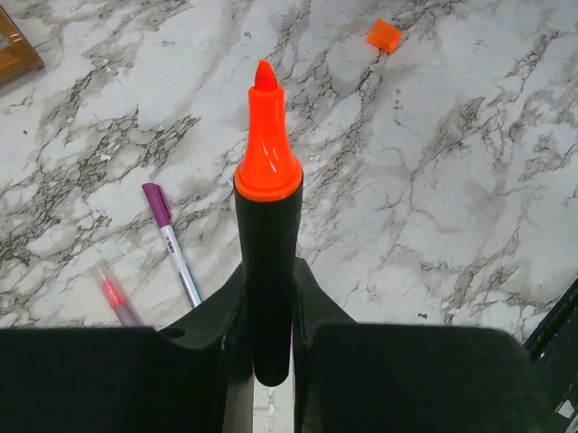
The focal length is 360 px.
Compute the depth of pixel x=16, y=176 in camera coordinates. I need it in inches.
11.9 in
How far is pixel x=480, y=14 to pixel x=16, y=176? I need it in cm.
50.8 cm
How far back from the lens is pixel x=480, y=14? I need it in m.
0.405 m
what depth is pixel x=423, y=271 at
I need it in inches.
13.5 in
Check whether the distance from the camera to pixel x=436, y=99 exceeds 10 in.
yes
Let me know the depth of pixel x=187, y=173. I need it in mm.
325 mm
